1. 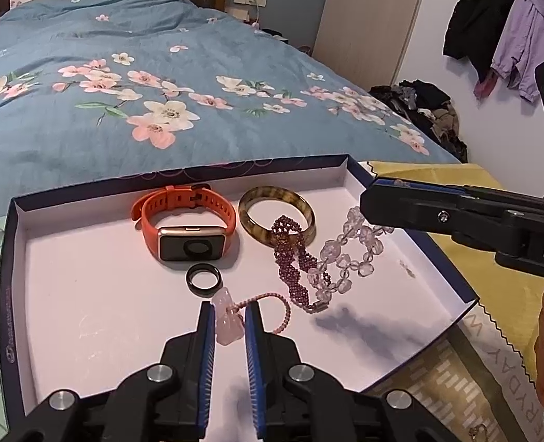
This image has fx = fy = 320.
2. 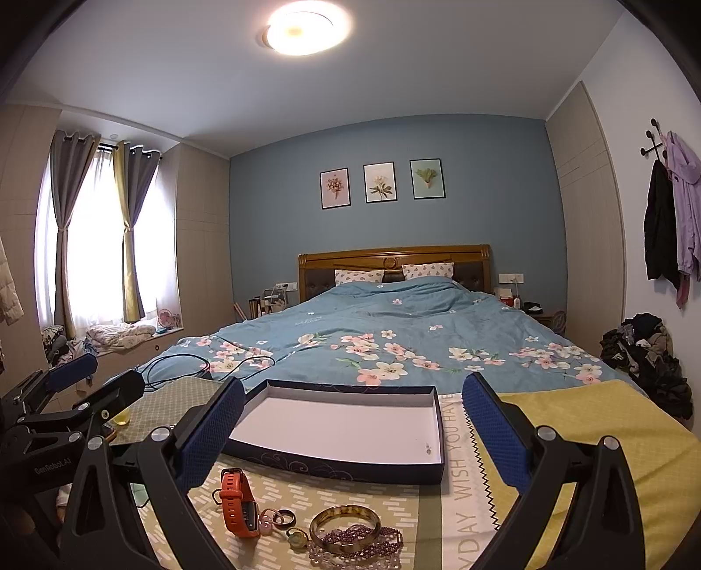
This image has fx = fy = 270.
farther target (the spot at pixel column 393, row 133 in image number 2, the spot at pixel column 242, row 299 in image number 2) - The spot at pixel column 242, row 299 in image number 2
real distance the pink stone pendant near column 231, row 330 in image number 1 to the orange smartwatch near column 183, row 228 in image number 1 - 8 cm
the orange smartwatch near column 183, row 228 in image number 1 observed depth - 19 cm
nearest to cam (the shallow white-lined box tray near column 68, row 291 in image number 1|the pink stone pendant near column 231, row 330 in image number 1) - The pink stone pendant
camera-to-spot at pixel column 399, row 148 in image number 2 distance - 228 cm
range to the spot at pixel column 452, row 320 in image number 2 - 130 cm
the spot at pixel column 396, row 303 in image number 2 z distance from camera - 189 cm
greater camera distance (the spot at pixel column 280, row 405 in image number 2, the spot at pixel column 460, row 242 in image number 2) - The spot at pixel column 460, row 242 in image number 2
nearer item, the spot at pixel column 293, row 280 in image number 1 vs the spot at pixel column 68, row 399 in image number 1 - The spot at pixel column 68, row 399 in image number 1
